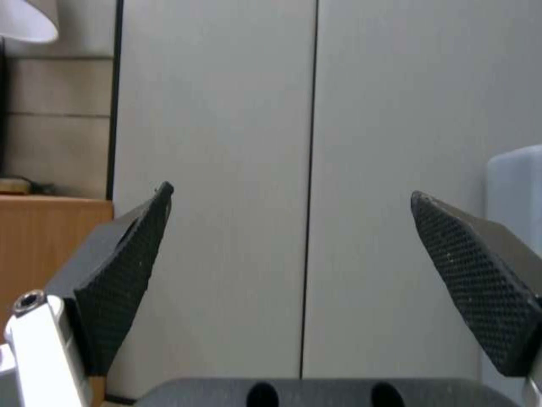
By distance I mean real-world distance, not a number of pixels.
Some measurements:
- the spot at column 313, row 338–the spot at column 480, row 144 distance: 52.8 centimetres
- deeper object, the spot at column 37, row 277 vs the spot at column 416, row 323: The spot at column 416, row 323
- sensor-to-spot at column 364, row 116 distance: 67.6 centimetres
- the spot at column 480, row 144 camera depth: 63.5 centimetres
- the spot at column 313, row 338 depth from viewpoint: 69.9 centimetres
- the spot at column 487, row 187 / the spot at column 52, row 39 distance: 113.8 centimetres
